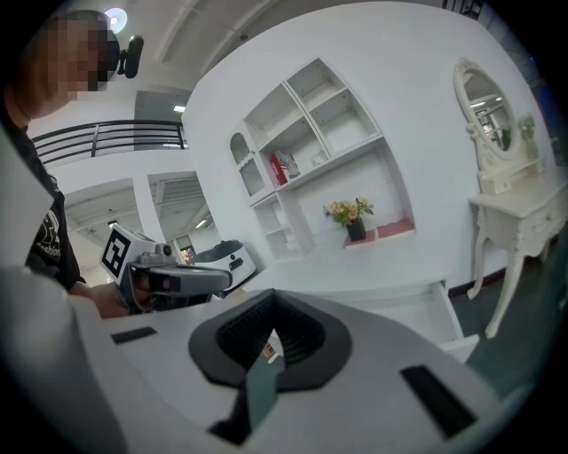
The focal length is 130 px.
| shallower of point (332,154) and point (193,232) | point (332,154) |
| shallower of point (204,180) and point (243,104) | point (243,104) |
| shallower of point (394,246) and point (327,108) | point (394,246) |
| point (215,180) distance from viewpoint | 1.646 m |
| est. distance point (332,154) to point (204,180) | 1.844 m |
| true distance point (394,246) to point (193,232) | 7.454 m |
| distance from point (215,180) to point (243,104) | 0.993 m |
